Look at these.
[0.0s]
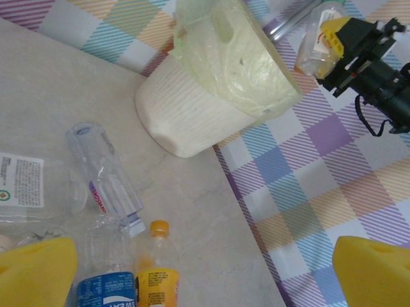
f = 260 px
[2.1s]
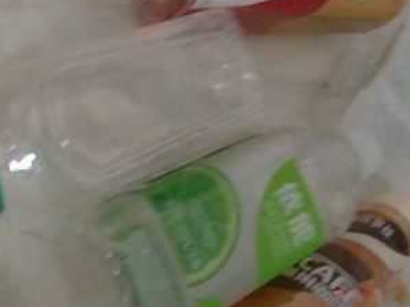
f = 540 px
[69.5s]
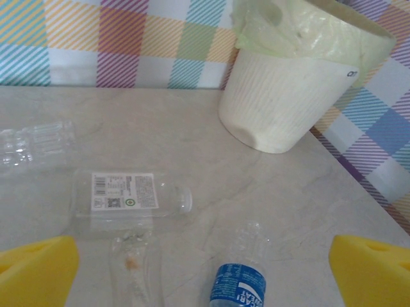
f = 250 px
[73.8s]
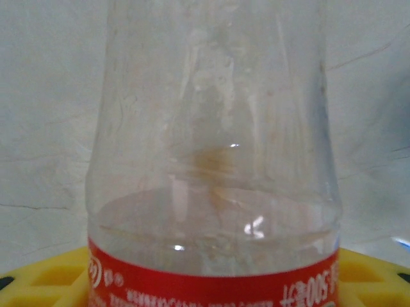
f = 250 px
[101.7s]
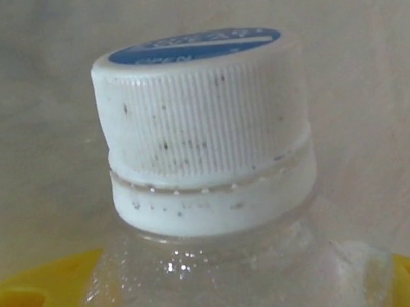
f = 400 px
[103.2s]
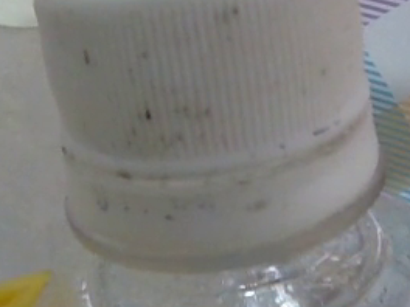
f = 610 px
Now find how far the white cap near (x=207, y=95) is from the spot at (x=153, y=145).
around 8 millimeters

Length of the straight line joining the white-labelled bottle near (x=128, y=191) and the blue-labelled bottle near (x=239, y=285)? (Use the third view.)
around 181 millimeters

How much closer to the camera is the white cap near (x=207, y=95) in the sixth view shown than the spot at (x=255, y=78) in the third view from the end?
60 millimeters

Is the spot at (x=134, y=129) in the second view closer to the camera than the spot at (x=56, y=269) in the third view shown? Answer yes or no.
no

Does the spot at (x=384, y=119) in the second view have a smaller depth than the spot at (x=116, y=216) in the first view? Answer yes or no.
yes

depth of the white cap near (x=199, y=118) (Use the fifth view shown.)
around 76 millimeters

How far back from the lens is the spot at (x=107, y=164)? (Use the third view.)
around 419 millimeters

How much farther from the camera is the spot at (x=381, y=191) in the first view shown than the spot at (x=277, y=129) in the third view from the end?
502 millimeters

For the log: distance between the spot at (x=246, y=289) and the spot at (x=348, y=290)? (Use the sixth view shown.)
around 11 millimeters

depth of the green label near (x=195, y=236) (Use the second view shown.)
around 204 millimeters

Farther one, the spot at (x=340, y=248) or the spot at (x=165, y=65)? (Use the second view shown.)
the spot at (x=340, y=248)

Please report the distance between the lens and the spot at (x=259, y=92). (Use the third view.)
around 507 millimeters

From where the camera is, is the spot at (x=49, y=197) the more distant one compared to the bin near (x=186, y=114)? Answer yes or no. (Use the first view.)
no

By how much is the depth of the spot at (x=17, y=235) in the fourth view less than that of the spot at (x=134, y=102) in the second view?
78 millimeters

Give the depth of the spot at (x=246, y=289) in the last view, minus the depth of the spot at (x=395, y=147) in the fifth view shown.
-70 millimeters

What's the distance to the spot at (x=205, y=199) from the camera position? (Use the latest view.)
around 63 millimeters

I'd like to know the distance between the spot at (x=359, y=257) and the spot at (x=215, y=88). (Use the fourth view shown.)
around 87 millimeters

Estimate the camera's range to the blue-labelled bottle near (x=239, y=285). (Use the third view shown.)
around 289 millimeters

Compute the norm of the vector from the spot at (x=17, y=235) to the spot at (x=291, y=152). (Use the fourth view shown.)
around 138 millimeters

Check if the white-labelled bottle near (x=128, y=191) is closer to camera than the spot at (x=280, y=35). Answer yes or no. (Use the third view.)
yes

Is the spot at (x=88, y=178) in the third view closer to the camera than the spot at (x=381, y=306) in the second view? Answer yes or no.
no

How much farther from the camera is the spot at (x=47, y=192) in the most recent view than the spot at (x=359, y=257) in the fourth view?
383 millimeters

